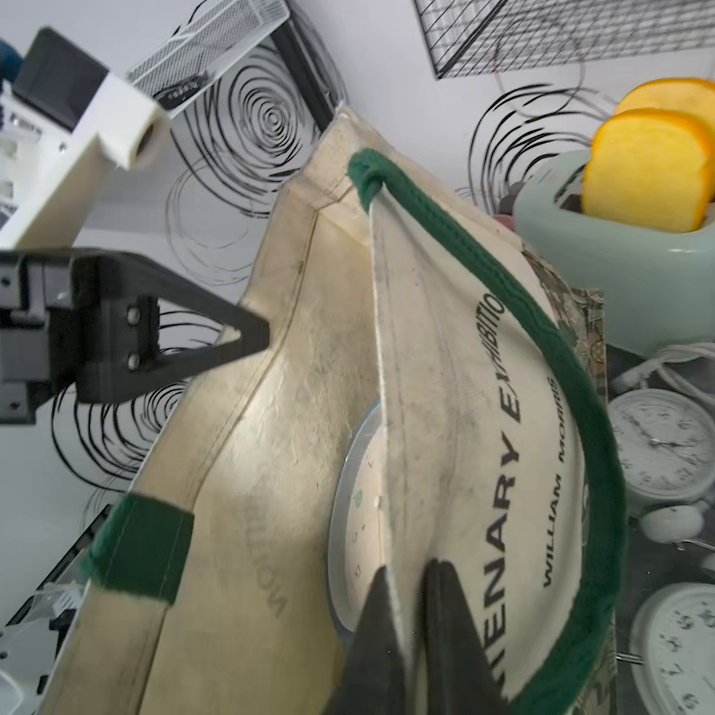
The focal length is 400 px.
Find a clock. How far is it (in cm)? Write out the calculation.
Location: (668, 435)
Opposite edges: (656, 389), (684, 502)
Span in pixels = sqrt((684 - 656)**2 + (502 - 389)**2) = 116 px
Physical span ~ 10.3 cm
Depth = focal length * physical span / span in pixels = 400 * 10.3 / 116 = 35.5 cm
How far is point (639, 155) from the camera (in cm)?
35.2
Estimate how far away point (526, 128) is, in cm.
59.2
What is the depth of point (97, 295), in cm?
17.9
